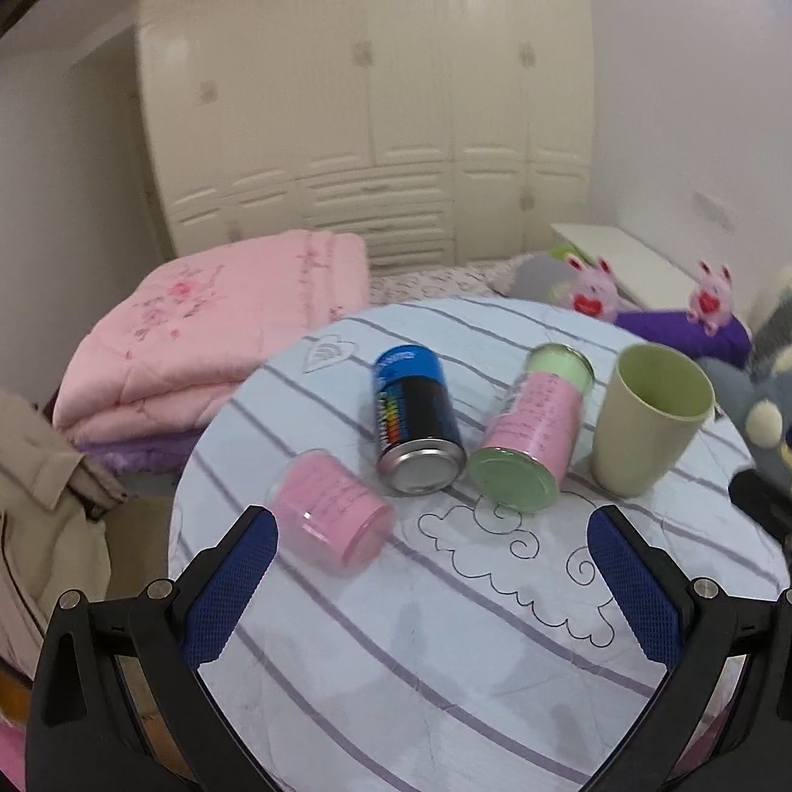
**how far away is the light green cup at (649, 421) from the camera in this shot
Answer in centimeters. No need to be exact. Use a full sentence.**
The depth of the light green cup at (649, 421) is 20 cm.

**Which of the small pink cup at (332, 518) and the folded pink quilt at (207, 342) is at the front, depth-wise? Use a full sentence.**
Of the small pink cup at (332, 518) and the folded pink quilt at (207, 342), the shallower in depth is the small pink cup.

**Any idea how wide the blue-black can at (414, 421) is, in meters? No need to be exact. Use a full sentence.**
A gripper closing on the blue-black can at (414, 421) needs an opening of about 0.06 m.

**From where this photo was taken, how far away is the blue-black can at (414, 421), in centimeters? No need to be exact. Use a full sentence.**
The blue-black can at (414, 421) has a depth from the camera of 25 cm.

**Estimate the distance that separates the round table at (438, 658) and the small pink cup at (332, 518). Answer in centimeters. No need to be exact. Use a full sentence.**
The round table at (438, 658) and the small pink cup at (332, 518) are 11 cm apart.

